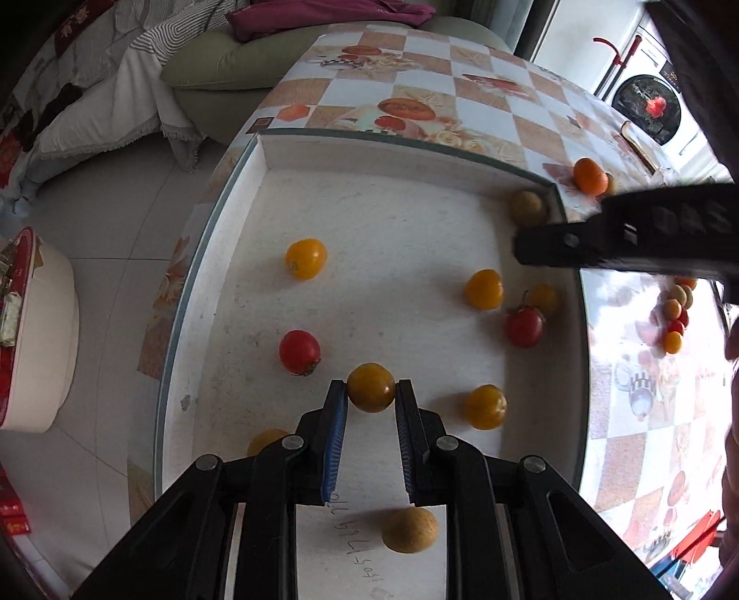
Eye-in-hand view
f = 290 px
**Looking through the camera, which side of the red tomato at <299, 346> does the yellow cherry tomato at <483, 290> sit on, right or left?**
right

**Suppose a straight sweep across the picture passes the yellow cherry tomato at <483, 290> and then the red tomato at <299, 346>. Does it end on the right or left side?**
left

